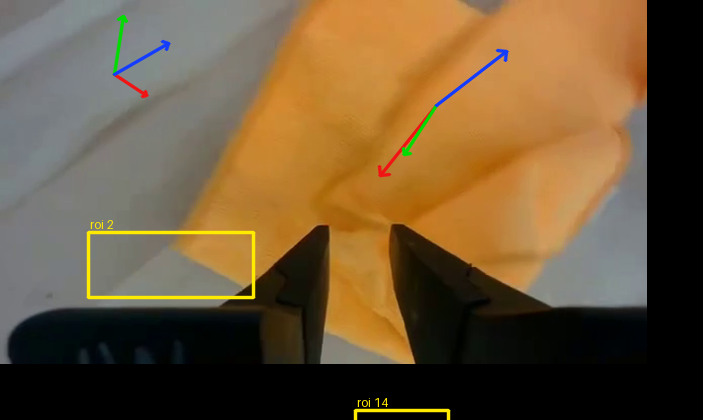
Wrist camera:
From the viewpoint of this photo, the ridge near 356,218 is 15 cm away.
